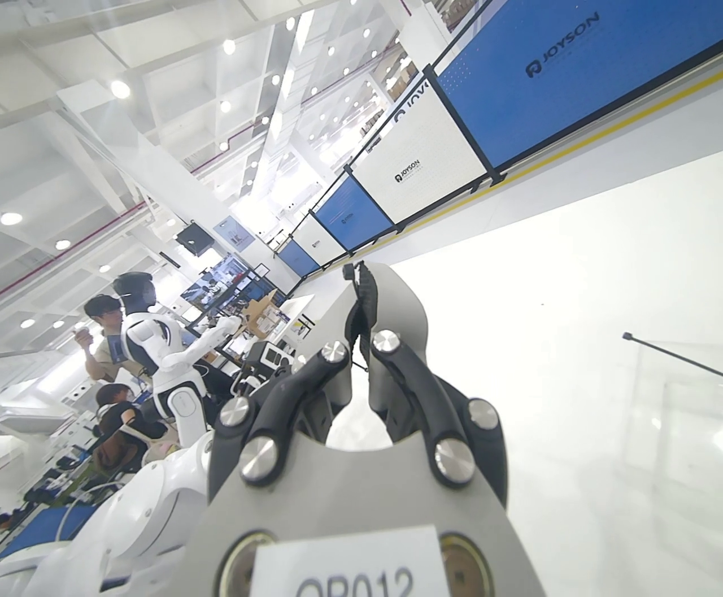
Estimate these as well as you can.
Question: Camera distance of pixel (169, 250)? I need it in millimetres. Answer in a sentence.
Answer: In this image, the depth of pixel (169, 250) is roughly 6074 millimetres.

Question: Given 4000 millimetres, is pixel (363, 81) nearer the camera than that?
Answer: No

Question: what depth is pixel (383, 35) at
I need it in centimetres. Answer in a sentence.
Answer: The z-distance from the camera to pixel (383, 35) is 682.4 centimetres.

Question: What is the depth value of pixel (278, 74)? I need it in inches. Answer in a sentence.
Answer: Pixel (278, 74) appears at a camera distance of 251.9 inches.

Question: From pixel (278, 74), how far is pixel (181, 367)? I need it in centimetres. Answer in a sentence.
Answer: A straight line from pixel (278, 74) to pixel (181, 367) would be 772.1 centimetres long.

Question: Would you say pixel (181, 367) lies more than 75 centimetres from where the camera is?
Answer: Yes

